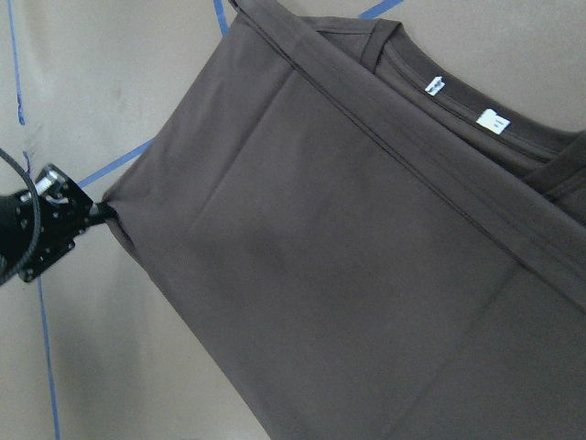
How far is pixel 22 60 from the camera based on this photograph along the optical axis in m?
0.668

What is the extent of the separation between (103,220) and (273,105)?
0.232 m

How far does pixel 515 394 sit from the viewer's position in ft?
0.959

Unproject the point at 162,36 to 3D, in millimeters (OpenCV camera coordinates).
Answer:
(-157, -218, 506)

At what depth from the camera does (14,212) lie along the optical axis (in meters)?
0.368

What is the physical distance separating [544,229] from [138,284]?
16.27 inches

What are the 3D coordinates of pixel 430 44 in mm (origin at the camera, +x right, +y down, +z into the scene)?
(111, -141, 343)

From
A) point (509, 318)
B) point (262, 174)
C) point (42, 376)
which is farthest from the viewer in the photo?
point (42, 376)

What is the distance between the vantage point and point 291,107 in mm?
399

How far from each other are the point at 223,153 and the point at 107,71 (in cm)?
25.0

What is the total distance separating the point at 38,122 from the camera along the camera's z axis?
630 mm

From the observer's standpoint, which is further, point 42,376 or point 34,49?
point 34,49

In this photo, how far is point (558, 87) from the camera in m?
0.296

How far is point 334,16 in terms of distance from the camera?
38.6 cm

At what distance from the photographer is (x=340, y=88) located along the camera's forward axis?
1.223 ft

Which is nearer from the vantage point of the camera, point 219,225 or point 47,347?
point 219,225

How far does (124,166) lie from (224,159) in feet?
0.556

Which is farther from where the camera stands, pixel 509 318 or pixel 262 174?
pixel 262 174

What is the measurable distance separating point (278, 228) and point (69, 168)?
35.8 cm

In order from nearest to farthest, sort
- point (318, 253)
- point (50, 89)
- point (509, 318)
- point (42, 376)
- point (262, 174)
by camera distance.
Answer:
point (509, 318) → point (318, 253) → point (262, 174) → point (42, 376) → point (50, 89)

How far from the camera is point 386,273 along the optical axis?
0.344 m

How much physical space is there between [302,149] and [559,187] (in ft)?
0.674

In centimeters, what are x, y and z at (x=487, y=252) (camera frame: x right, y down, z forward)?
(14.2, 2.5, 31.0)
